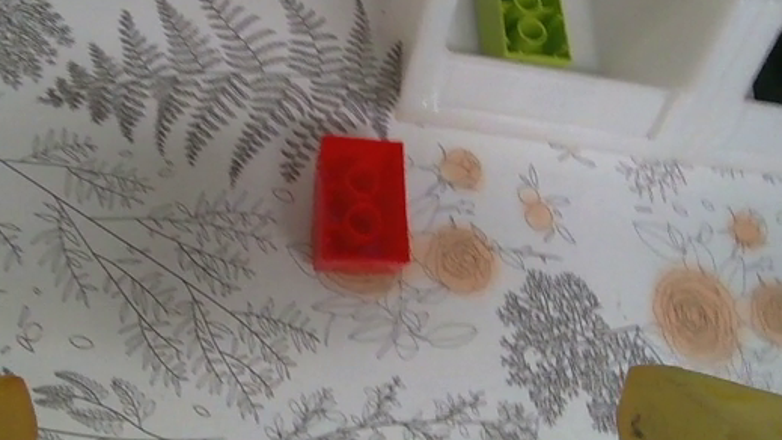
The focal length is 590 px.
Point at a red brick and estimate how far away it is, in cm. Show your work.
Position in the image: (362, 204)
Edge pixels: (361, 137), (361, 273)
Size in the image = 273 - 137 = 136 px
True size ~ 5.0 cm
Distance = focal length * true size / size in the image = 590 * 5.0 / 136 = 21.7 cm
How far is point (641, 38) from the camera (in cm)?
25.5
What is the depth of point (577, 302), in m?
0.24
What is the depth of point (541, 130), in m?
0.23
